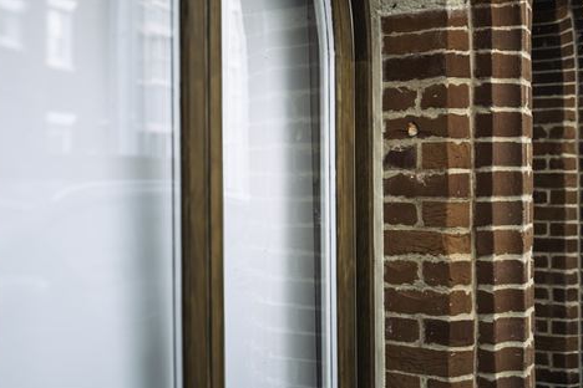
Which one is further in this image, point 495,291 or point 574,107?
point 574,107

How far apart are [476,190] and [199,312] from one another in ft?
3.86

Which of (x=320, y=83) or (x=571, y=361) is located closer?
(x=320, y=83)

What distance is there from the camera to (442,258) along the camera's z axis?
2.18m

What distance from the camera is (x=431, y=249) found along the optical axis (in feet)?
7.21

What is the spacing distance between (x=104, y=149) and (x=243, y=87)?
624 millimetres

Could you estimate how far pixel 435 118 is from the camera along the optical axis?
7.08 ft

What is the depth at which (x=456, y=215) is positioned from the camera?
2.16m

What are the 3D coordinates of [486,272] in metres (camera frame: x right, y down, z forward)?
(0.71, 0.29, 2.21)

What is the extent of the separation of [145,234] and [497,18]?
150 centimetres

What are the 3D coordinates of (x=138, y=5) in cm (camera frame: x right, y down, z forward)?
(-34, -42, 137)

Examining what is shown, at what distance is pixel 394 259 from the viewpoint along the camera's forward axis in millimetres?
2264

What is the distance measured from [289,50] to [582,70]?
2601mm

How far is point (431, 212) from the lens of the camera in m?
2.19

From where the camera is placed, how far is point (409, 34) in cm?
220

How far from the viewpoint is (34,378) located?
3.92 feet

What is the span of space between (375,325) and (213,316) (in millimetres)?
913

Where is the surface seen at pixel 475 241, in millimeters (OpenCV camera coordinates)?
(673, 176, 2216)

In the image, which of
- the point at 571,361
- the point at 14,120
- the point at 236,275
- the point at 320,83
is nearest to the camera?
the point at 14,120

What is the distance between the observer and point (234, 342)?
180 centimetres

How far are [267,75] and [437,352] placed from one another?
3.77 ft

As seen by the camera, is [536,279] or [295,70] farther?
[536,279]

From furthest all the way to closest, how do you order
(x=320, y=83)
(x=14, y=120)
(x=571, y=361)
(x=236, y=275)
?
1. (x=571, y=361)
2. (x=320, y=83)
3. (x=236, y=275)
4. (x=14, y=120)
